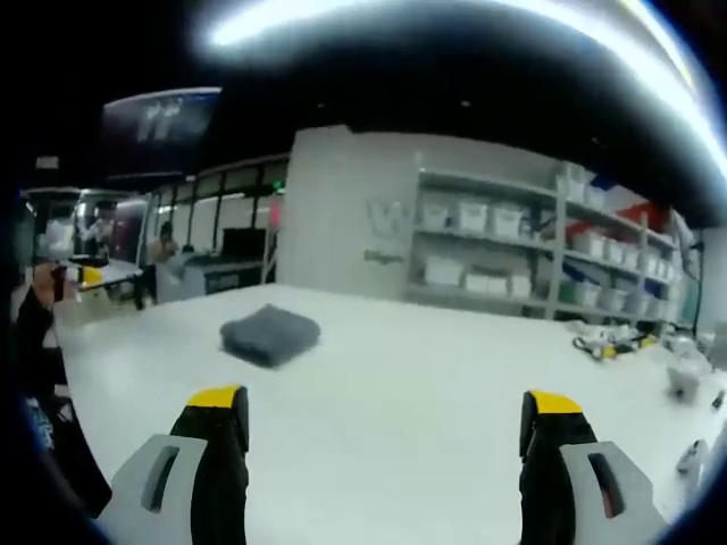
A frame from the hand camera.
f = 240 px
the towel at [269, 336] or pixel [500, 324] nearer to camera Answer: towel at [269, 336]
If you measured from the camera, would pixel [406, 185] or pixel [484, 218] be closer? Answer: pixel [484, 218]
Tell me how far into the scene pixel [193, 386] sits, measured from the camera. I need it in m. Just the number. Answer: 0.28
